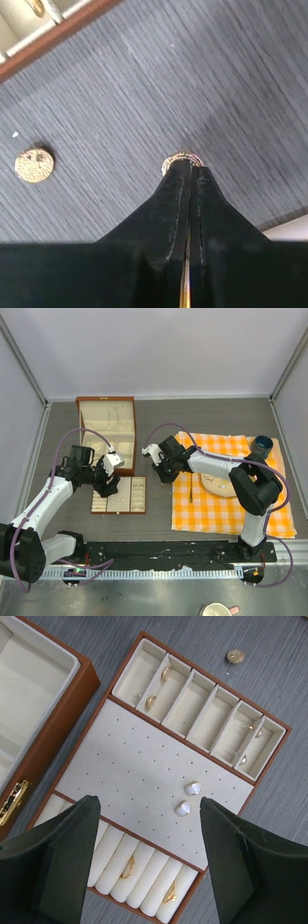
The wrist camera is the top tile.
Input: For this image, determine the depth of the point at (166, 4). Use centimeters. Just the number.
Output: 14.9
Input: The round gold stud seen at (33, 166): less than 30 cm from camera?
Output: yep
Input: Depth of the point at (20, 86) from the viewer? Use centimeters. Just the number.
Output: 17.4
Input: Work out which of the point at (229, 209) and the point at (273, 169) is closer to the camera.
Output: point at (229, 209)
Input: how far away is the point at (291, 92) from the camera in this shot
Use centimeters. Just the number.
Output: 15.1
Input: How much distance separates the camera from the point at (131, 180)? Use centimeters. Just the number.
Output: 18.0
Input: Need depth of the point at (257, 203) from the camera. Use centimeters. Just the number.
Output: 17.2
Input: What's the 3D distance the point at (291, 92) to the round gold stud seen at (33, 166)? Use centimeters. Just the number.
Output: 10.8
